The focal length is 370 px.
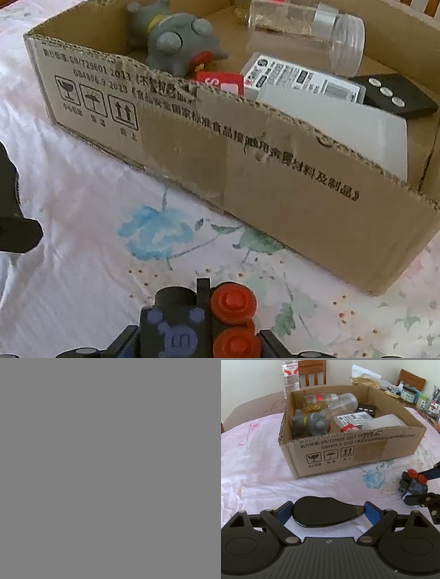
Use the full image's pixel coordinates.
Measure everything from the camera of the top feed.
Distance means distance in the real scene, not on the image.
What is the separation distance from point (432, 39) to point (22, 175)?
0.35 meters

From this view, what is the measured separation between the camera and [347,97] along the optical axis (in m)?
0.24

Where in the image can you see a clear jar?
(307,35)

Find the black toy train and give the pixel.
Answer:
[193, 352]

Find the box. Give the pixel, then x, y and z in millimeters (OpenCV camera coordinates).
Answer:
[263, 147], at (18, -13, 156)

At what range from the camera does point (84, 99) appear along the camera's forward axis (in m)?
0.21

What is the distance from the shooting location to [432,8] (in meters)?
0.93

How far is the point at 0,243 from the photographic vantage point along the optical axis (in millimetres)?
145

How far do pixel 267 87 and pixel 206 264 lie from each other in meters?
0.10

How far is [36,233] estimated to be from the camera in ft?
0.54

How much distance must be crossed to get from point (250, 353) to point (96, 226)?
0.12 m

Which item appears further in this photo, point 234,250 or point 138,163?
point 138,163

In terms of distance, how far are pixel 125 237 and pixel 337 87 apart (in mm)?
173

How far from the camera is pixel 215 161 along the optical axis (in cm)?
17.9

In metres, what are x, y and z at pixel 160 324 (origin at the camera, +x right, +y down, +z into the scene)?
(-0.021, 0.050, 0.121)

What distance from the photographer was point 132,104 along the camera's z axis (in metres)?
0.19

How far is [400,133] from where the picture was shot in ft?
0.59

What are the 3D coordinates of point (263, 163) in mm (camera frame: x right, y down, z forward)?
(19, -7, 162)

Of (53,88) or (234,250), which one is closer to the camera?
(234,250)

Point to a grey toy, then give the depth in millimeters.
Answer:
(175, 40), 239 millimeters

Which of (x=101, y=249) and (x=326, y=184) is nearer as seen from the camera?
(x=326, y=184)
